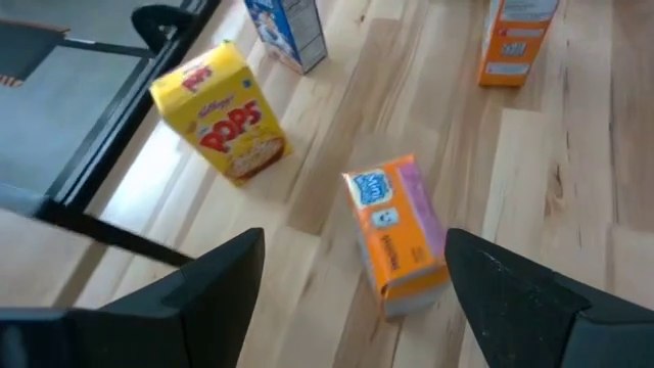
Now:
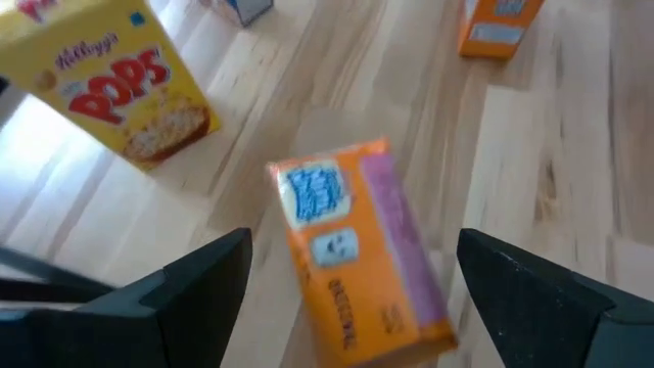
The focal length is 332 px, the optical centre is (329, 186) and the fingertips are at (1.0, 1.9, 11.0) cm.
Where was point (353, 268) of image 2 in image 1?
[395, 228]
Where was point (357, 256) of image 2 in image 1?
[397, 221]
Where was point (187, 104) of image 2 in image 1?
[271, 137]
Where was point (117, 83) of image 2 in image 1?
[229, 125]
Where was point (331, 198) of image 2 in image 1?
[381, 191]
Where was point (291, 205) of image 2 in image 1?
[357, 196]
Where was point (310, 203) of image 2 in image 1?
[368, 194]
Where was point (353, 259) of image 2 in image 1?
[395, 223]
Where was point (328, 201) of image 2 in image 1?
[379, 193]
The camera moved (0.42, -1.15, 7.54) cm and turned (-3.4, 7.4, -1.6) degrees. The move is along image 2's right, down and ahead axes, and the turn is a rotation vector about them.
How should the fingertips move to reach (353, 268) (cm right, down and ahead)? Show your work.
Match in image 1: (395, 228)
Lens distortion: small
With the camera's turn undone = (395, 228) rotated by (3.4, -7.4, 1.6) degrees = (350, 209)
Parallax in y = 209 - 268 = -59 px
Pixels from centre = 209 - 186 = 23 px
Depth = (focal length * move down - pixels from centre * move ahead) / parallax = (332 * (-1.15) - 23 * 7.54) / (-59) = (-381.8 - 173.42) / (-59) = -555.22 / (-59) = 9.4 cm
Right of the camera = (x - centre x) * depth / focal length = (353 - 329) * 9.4 / 332 = 0.7 cm
Down from the camera = (y - centre y) * depth / focal length = (268 - 186) * 9.4 / 332 = 2.3 cm
From the fingertips = (right, down, depth) - fingertips = (0.7, 2.3, 9.4) - (1.0, 1.9, 11.0) = (-0.3, 0.4, -1.6) cm
Is that point where the fingertips would close? yes
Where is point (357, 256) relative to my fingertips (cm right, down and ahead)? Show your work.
Match in image 1: (397, 221)
Lens distortion: small
With the camera's turn undone = (397, 221) rotated by (3.4, -7.4, 1.6) degrees = (352, 202)
Parallax in y = 202 - 256 = -54 px
Pixels from centre = 202 - 186 = 16 px
Depth = (focal length * move down - pixels from centre * move ahead) / parallax = (332 * (-1.15) - 16 * 7.54) / (-54) = (-381.8 - 120.64) / (-54) = -502.44 / (-54) = 9.3 cm
Right of the camera = (x - centre x) * depth / focal length = (357 - 329) * 9.3 / 332 = 0.8 cm
Down from the camera = (y - centre y) * depth / focal length = (256 - 186) * 9.3 / 332 = 2.0 cm
From the fingertips = (right, down, depth) - fingertips = (0.8, 2.0, 9.3) - (1.0, 1.9, 11.0) = (-0.2, 0.1, -1.7) cm
Is that point where the fingertips would close? yes
